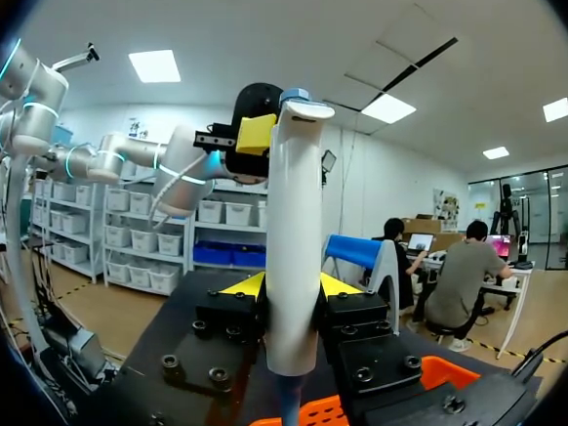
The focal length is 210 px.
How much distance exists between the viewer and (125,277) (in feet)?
5.94

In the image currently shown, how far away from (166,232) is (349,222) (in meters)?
2.61

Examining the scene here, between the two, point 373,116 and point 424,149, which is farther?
point 424,149

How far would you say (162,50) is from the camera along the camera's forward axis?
133.4cm

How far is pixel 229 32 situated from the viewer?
126.8cm

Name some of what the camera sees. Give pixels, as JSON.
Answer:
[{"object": "orange bin", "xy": [436, 369]}, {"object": "white pipette", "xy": [295, 216]}]

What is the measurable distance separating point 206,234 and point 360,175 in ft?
8.20

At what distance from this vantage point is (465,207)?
4022 mm

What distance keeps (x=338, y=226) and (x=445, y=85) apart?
2.47m

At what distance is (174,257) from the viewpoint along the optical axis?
2.03m

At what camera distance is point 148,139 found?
239.5 centimetres

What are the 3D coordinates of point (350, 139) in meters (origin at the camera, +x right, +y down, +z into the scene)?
(1.104, -1.215, 3.136)

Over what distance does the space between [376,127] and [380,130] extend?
121 millimetres

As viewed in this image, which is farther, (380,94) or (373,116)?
(373,116)

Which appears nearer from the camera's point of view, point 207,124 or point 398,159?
point 207,124

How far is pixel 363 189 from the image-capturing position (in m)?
3.15

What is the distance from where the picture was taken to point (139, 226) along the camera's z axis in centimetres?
225.3

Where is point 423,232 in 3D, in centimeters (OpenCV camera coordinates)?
(248.1, 38.1, 308.3)
